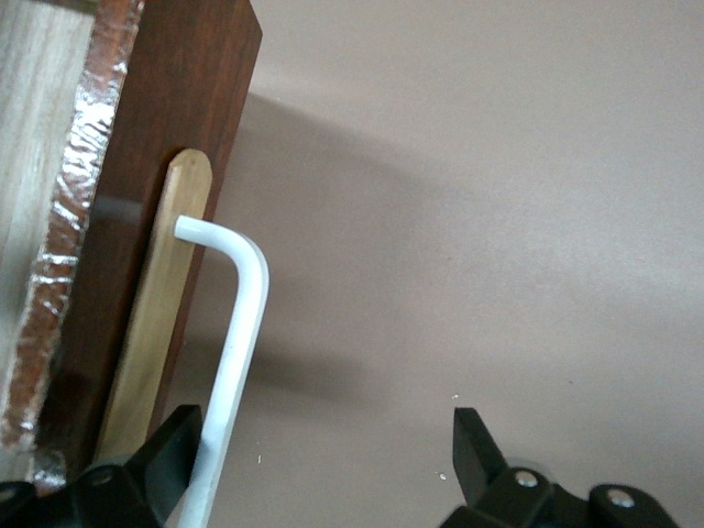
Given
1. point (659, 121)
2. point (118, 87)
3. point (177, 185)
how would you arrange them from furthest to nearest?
point (659, 121), point (177, 185), point (118, 87)

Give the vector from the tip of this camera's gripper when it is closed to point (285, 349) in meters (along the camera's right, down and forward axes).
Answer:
(-0.036, -0.009, 0.120)

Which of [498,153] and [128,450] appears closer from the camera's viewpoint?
[128,450]

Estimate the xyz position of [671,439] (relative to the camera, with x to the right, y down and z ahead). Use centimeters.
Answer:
(20.6, 11.1, 27.6)

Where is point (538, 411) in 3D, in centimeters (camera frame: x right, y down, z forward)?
(12.0, 9.4, 27.9)

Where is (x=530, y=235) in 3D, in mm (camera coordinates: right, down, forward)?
(115, -22, 279)

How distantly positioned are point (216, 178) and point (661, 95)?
0.938 ft

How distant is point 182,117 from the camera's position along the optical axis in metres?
0.138

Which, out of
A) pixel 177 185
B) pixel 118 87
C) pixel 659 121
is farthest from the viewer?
pixel 659 121

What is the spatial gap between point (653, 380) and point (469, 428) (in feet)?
0.704

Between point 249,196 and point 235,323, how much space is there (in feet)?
0.560

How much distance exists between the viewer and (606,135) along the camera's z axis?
277 mm

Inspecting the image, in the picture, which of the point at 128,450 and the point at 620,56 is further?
the point at 620,56

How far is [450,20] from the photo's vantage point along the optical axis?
28.1 centimetres

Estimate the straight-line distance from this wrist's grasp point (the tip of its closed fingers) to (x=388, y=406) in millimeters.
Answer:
126

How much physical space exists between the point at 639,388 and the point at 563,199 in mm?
133

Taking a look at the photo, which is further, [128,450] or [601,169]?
[601,169]

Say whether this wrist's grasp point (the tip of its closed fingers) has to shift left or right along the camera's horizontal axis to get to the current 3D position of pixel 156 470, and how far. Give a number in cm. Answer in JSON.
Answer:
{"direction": "left", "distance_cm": 4.5}

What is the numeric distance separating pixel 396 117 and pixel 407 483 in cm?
24.3

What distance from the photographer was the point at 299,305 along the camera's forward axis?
28.4cm

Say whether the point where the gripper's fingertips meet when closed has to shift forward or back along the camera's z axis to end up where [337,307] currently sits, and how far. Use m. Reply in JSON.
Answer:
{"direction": "forward", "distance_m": 0.119}

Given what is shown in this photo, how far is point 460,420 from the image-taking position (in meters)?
0.141

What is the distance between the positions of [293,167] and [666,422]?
0.973ft

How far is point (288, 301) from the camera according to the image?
0.284 metres

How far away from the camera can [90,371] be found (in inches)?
4.73

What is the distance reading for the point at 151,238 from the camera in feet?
0.445

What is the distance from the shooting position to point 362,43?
0.926ft
